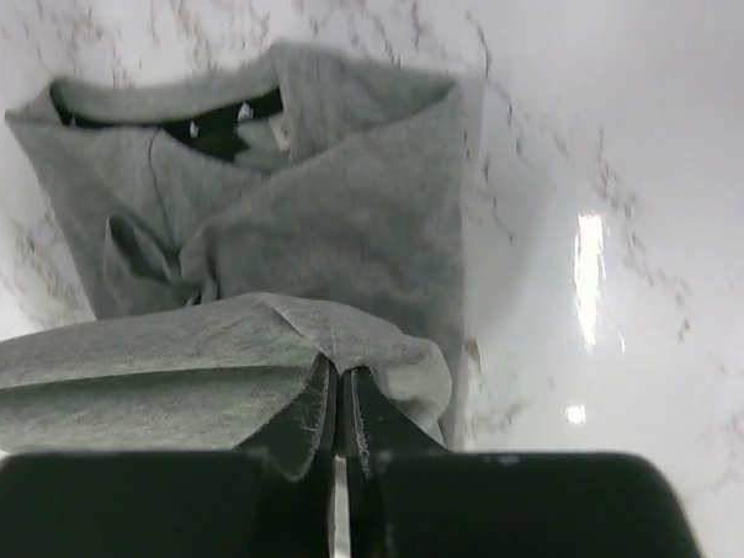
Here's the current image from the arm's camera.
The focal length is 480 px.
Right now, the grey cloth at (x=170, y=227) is 0.165 m from the gripper tips.
